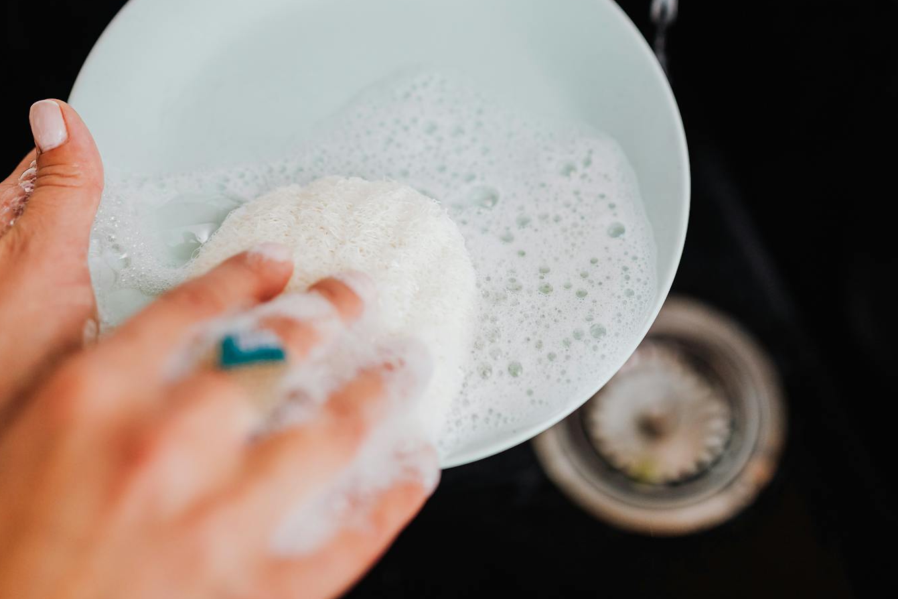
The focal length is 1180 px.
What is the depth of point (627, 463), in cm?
51.2
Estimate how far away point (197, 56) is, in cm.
40.1
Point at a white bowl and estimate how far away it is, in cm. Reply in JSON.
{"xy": [369, 29], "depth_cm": 41.2}
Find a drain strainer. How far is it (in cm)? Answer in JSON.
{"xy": [674, 429], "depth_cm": 52.0}
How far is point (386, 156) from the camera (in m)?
0.381
